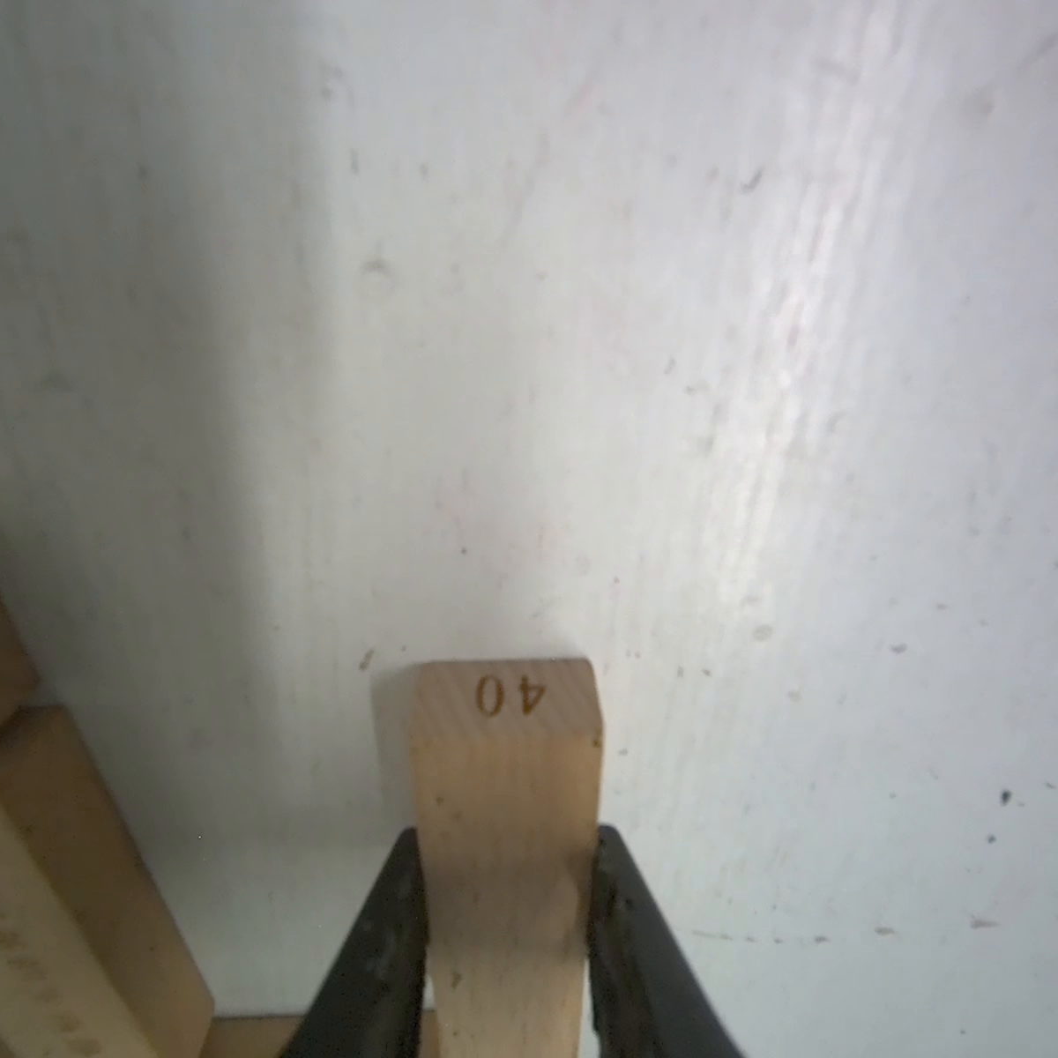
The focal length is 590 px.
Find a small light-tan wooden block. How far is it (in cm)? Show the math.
Pixel: (507, 725)
Edges: (422, 858), (592, 858)
Span in the image = 592 - 422 = 170 px
Real span ≈ 2.3 cm
Depth = focal length × real span / span in the image = 590 × 2.3 / 170 = 8.0 cm
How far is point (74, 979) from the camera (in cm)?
8.8
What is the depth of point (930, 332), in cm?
6.3
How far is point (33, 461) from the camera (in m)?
0.068
